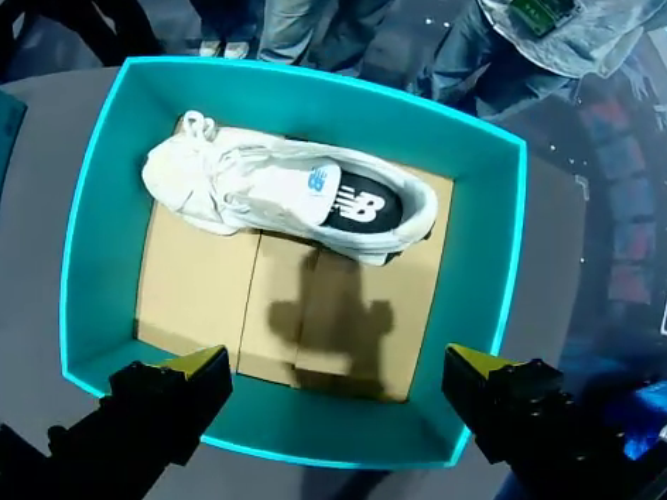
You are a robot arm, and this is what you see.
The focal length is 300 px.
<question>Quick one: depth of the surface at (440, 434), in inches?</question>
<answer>9.4</answer>
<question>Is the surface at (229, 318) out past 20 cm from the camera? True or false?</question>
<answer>True</answer>
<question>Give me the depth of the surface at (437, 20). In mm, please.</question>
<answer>1133</answer>
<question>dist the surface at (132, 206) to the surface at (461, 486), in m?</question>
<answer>0.622</answer>
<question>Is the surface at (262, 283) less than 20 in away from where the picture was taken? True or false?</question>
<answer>True</answer>
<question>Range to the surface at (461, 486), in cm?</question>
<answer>35.0</answer>
